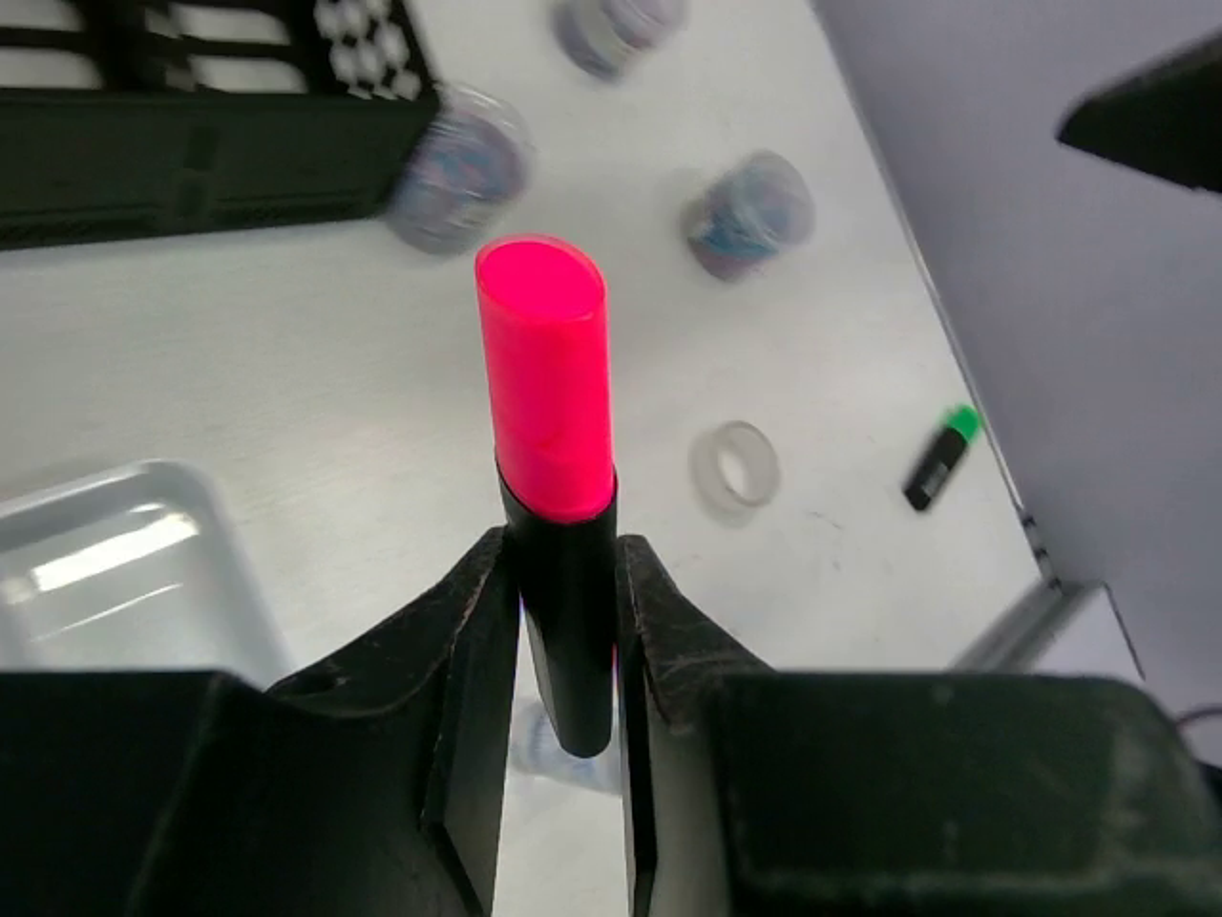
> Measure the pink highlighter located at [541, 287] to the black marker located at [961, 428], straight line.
548 mm.
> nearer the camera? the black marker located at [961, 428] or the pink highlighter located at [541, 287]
The pink highlighter.
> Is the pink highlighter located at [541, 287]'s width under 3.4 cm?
Yes.
